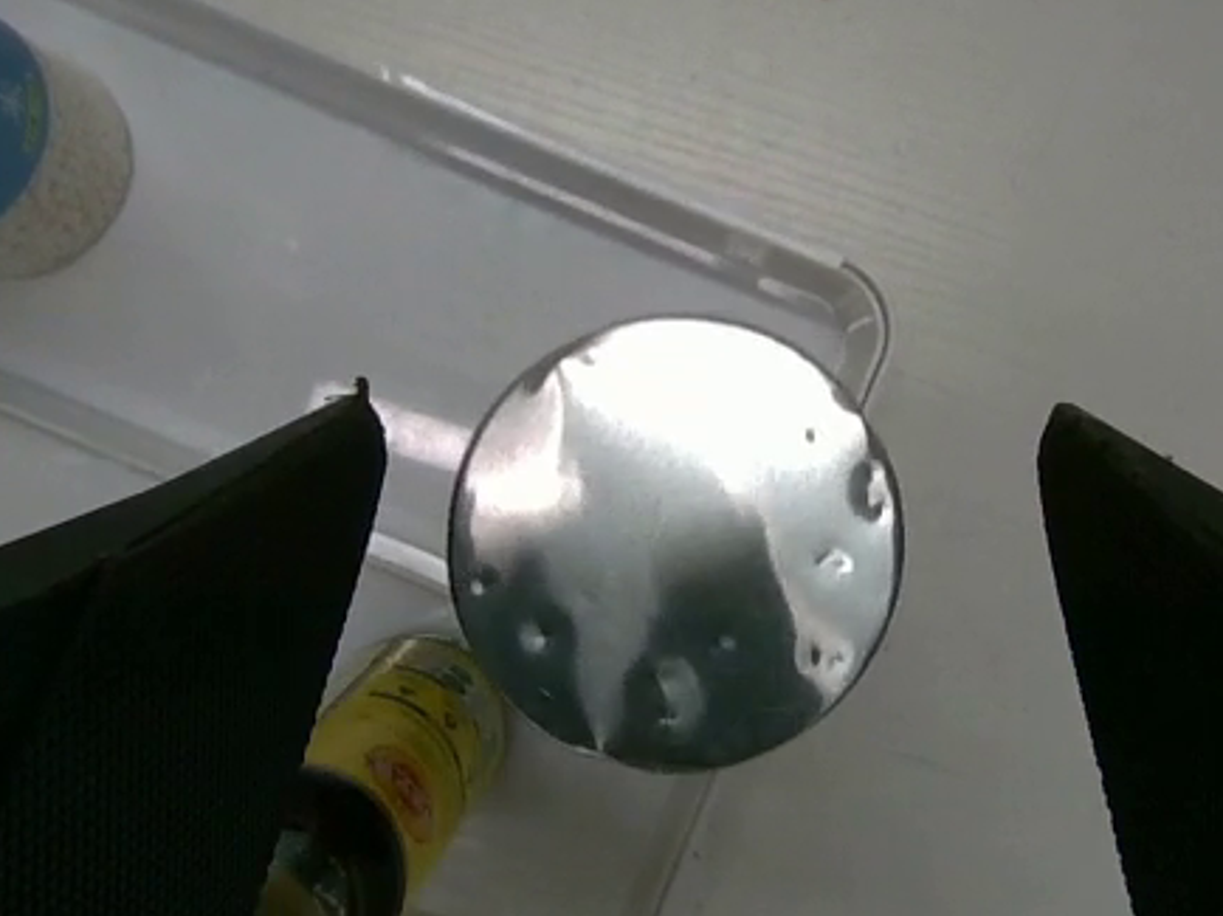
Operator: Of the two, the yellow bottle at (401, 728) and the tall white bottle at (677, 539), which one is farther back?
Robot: The yellow bottle is the farther one.
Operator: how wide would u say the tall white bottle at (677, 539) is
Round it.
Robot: Somewhere near 2 inches.
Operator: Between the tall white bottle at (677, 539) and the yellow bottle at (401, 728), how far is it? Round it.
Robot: I get 4 inches.
